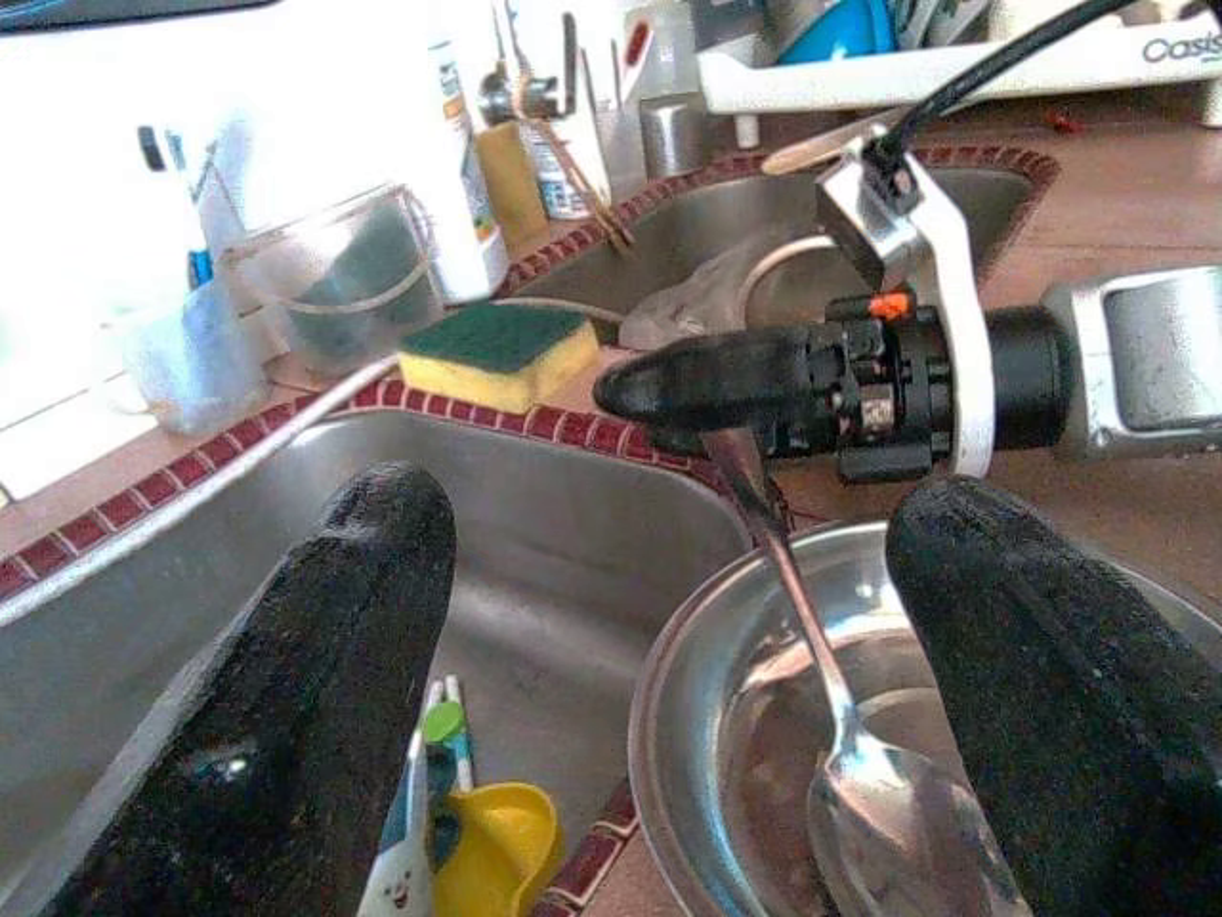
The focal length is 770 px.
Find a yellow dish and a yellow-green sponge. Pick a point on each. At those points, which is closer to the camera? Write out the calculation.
Yellow dish: at (503, 864), depth ≈ 32.0 cm
Yellow-green sponge: at (503, 358), depth ≈ 40.2 cm
Depths: 32.0 < 40.2
Closer: yellow dish
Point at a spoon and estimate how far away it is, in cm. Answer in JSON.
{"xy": [902, 839], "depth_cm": 18.0}
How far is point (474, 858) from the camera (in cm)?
32.0
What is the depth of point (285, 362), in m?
0.477
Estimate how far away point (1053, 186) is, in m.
0.526
